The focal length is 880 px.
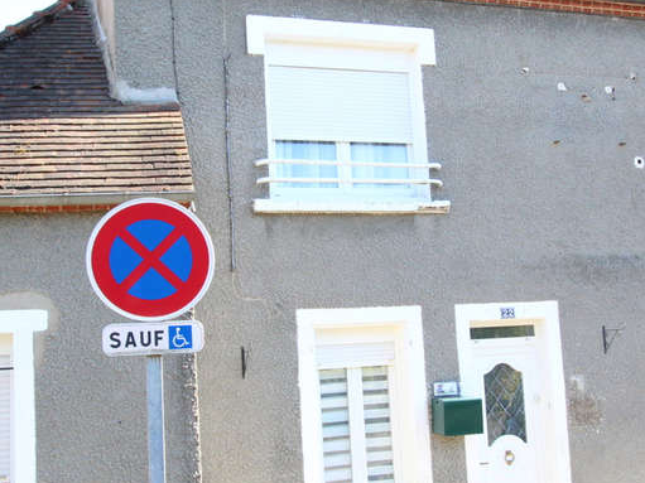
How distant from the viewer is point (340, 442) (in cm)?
784

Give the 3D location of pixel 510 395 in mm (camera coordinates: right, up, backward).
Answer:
(1819, -1487, -8461)

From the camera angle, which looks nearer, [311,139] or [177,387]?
[177,387]

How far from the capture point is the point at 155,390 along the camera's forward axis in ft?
12.8

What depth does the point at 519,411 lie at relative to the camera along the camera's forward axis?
8472 mm

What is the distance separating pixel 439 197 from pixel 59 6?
4455 mm

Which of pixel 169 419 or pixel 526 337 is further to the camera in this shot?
pixel 526 337

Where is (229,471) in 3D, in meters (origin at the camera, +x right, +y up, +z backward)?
(-0.76, -1.88, -7.24)

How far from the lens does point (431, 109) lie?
855cm

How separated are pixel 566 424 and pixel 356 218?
111 inches

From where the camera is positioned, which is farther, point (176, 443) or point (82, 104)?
point (82, 104)

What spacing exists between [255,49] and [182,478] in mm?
3881

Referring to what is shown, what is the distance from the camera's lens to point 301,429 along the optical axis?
24.6ft

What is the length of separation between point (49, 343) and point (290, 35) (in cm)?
367

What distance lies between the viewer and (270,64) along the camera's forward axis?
8.25 m

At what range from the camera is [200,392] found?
7281mm

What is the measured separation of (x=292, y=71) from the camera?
8.34 meters

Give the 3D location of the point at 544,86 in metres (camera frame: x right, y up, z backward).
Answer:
(2.28, 1.59, -8.98)

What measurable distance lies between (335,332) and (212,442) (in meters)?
1.48

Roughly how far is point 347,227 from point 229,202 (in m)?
1.10

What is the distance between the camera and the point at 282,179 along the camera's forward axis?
7.65 m
